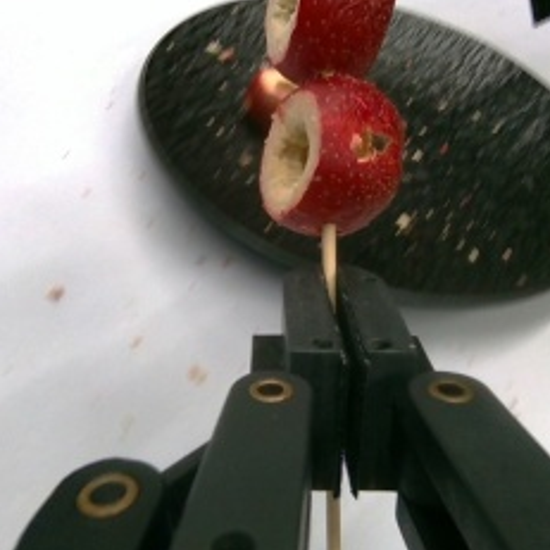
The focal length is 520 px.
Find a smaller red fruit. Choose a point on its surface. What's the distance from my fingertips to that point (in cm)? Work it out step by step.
Where the fingertips would meet: pixel (321, 308), depth ~ 11.2 cm
Smaller red fruit: pixel (332, 165), depth ~ 7.9 cm
Ahead = object depth - fingertip depth = 7.9 - 11.2 = -3.3 cm
Right of the fingertips ~ -0.1 cm
Down from the fingertips ~ -2.4 cm
Total distance = sqrt(ahead**2 + right**2 + down**2) = sqrt((-3.3)**2 + (-0.1)**2 + (-2.4)**2) = 4.1 cm
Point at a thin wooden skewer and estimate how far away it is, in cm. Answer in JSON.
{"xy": [327, 227], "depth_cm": 8.9}
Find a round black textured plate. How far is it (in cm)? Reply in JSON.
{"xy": [494, 227], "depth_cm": 20.5}
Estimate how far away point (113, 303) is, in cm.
17.0
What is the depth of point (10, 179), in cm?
19.7
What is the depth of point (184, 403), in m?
0.153
